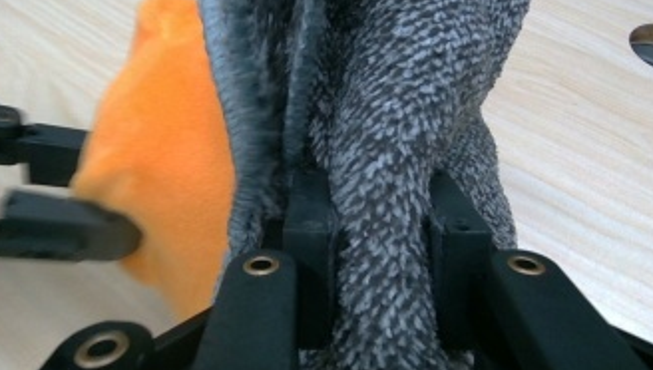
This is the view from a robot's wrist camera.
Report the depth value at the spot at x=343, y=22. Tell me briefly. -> The distance from the camera to the spot at x=343, y=22 is 3.4 inches.
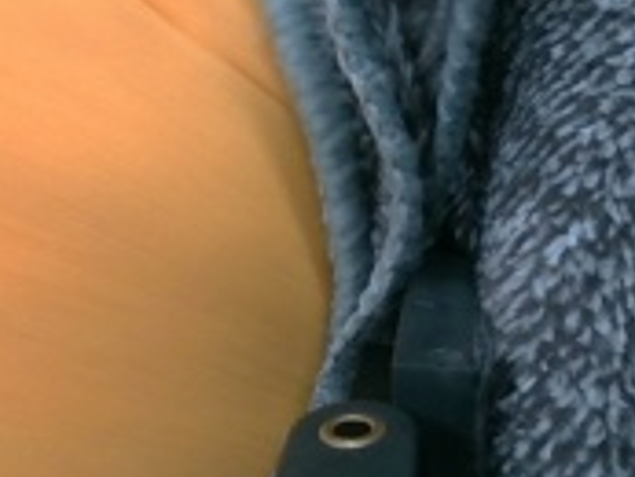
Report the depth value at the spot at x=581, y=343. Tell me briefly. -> The distance from the camera to the spot at x=581, y=343 is 2.8 inches.
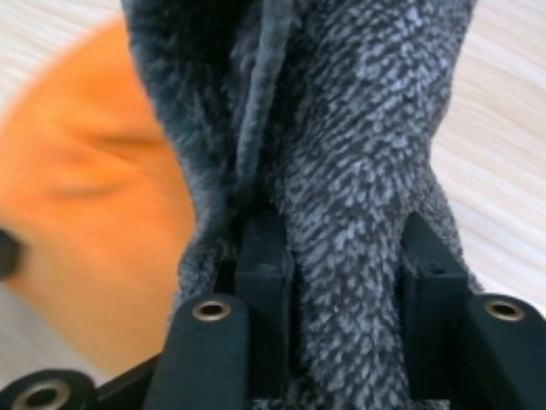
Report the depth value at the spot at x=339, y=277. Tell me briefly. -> The distance from the camera to the spot at x=339, y=277 is 2.9 inches.
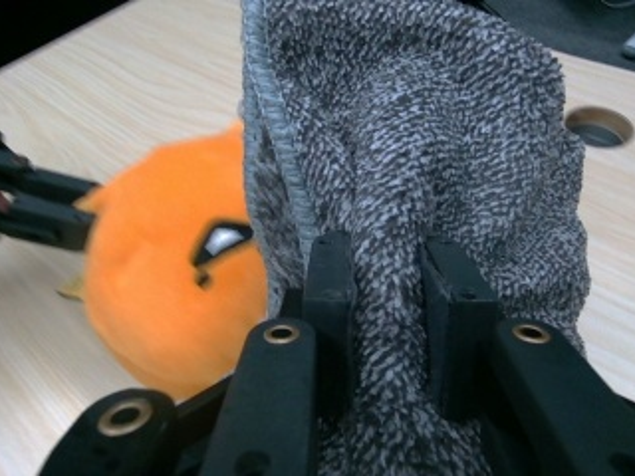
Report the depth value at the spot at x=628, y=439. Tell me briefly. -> The distance from the camera to the spot at x=628, y=439 is 1.8 inches.
